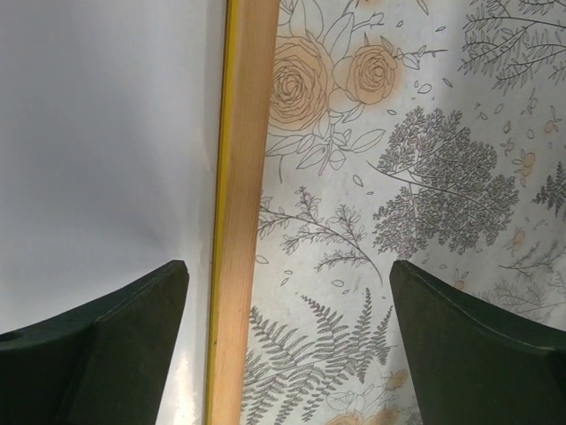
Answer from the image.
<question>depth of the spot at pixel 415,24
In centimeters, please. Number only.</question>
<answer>17.3</answer>
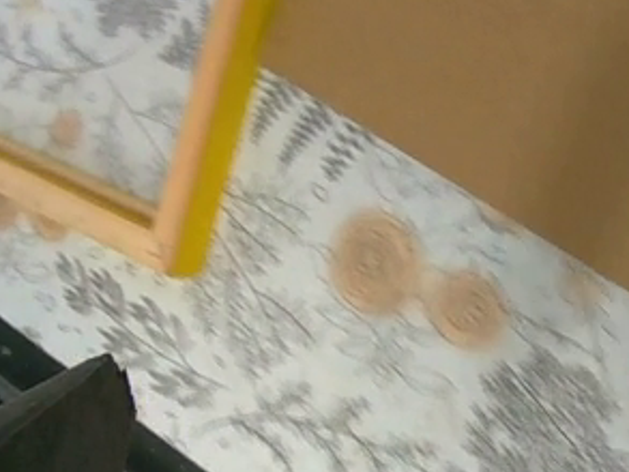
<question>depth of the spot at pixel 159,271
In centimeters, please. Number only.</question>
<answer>38.3</answer>
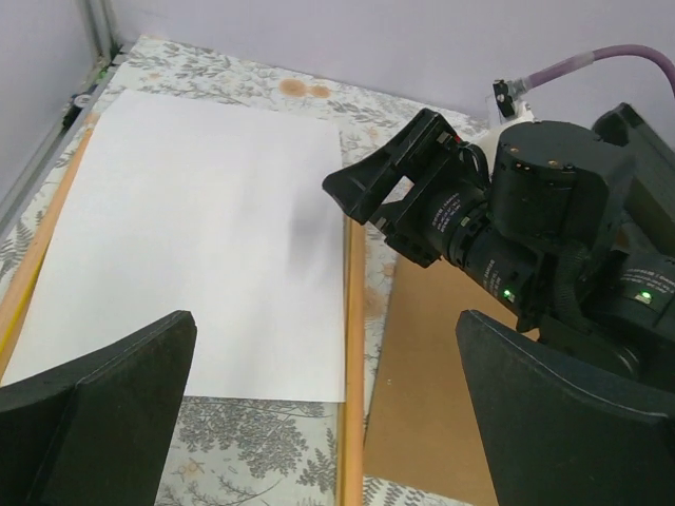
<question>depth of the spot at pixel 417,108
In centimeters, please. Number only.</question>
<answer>69.4</answer>
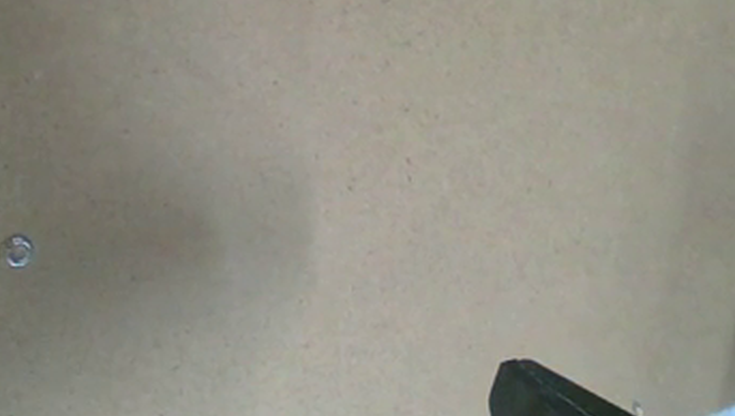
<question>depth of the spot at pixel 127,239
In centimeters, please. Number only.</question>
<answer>15.5</answer>
